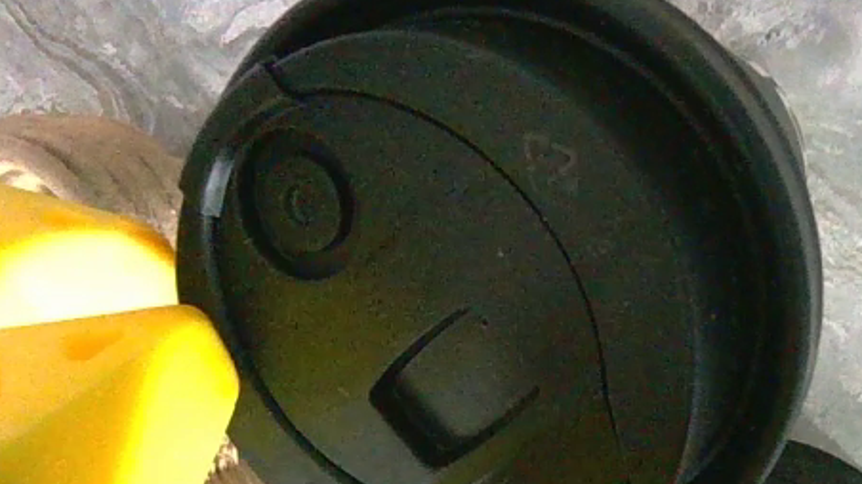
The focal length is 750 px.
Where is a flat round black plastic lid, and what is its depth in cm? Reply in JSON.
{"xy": [504, 271], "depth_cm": 8.2}
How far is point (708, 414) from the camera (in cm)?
8.4
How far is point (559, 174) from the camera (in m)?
0.075
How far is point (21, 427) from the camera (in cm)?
6.9
